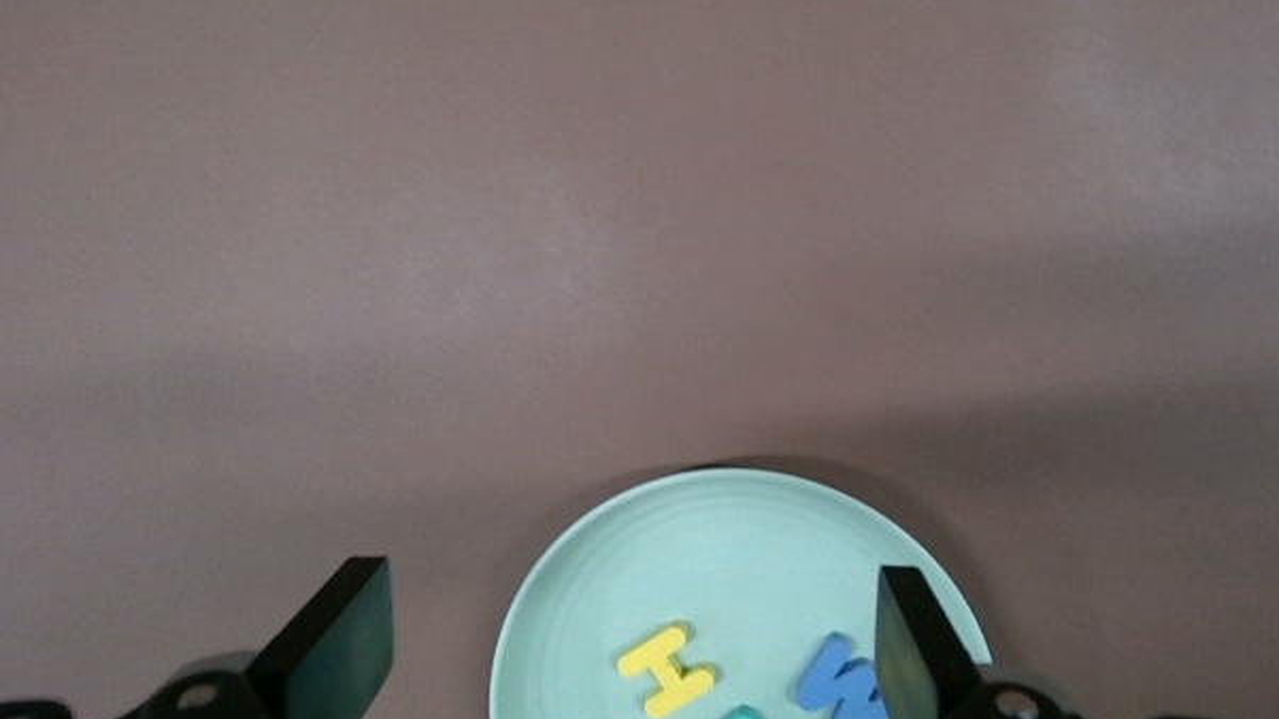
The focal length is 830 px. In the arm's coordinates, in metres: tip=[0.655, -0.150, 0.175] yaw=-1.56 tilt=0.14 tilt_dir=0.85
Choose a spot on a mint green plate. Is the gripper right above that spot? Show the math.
Mint green plate: at (641, 596)
Where the gripper would land: (710, 444)
Gap right in the picture ≈ -0.031 m
Gap up in the picture ≈ -0.064 m
Picture right, in the arm's axes = (cos(yaw), sin(yaw)) = (cos(-1.56), sin(-1.56)) = (0.011, -1.000)
Picture up, in the arm's axes = (-sin(yaw), cos(yaw)) = (1.000, 0.011)
Move = gap right × picture right + gap up × picture up = -0.031 × (0.011, -1.000) + (-0.064) × (1.000, 0.011) = (-0.064, 0.030) m
Goal = tip + move = (0.655, -0.150) + (-0.064, 0.030) = (0.591, -0.120) m
Distance to move = √((-0.064)² + 0.030²) = 0.071 m
Lined up (within 0.02 m)? 0.071 ≥ 0.02, so no
